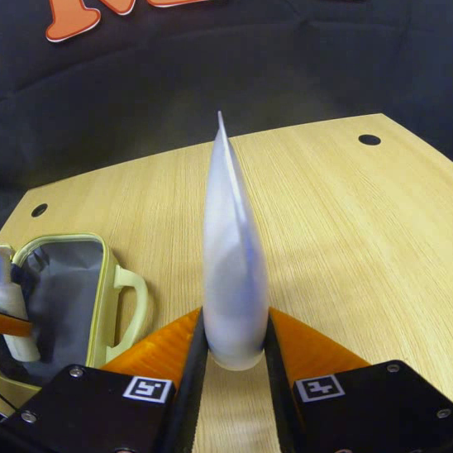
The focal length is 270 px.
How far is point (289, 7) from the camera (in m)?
0.391
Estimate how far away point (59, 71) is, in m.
0.411
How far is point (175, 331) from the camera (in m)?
0.115
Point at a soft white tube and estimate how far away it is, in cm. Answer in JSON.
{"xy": [231, 255], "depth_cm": 10.2}
